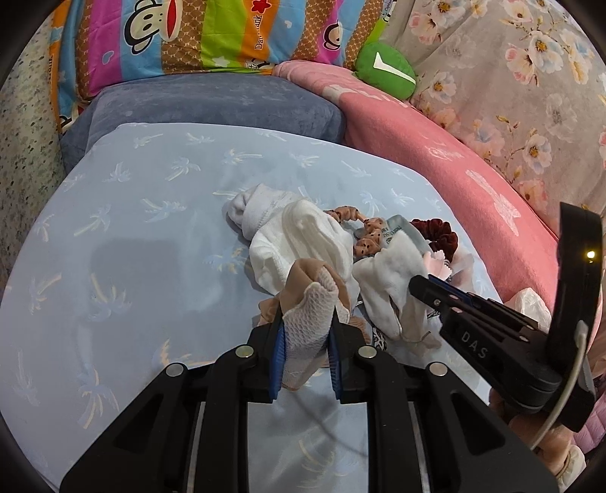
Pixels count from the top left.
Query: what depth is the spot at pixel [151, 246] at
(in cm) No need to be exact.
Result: About 17 centimetres from the camera.
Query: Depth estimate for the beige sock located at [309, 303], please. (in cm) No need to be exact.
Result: Depth: 9 centimetres.
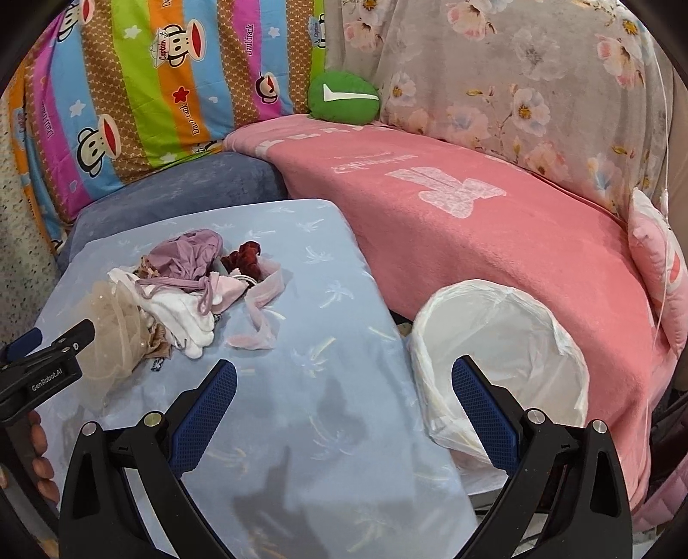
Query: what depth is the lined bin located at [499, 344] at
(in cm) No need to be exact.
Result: About 37 centimetres from the camera.
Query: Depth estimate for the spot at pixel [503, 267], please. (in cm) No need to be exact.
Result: Depth: 35 centimetres.
